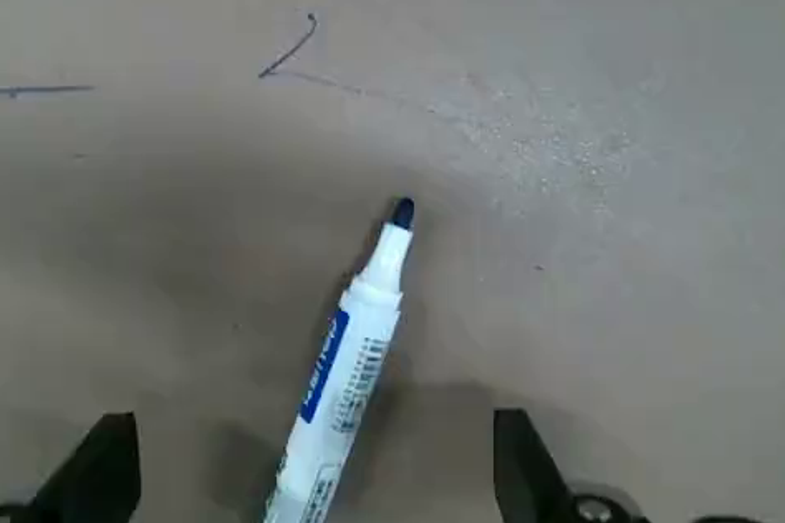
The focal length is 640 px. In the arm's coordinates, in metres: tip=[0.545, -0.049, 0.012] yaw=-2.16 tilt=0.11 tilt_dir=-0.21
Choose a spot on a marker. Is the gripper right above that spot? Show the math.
Marker: at (337, 373)
Going straight down, the gripper lands at: (321, 419)
Gap right in the picture ~ 0.004 m
Gap up in the picture ~ 0.011 m
Picture right, in the arm's axes = (cos(yaw), sin(yaw)) = (cos(-2.16), sin(-2.16)) = (-0.556, -0.831)
Picture up, in the arm's axes = (-sin(yaw), cos(yaw)) = (0.831, -0.556)
Move = gap right * picture right + gap up * picture up = 0.004 * (-0.556, -0.831) + 0.011 * (0.831, -0.556) = (0.007, -0.009) m
Goal = tip + move = (0.545, -0.049) + (0.007, -0.009) = (0.552, -0.058) m
Length of the move = sqrt(0.007**2 + (-0.009)**2) = 0.011 m
Lined up (within 0.02 m)? 0.011 < 0.02, so yes
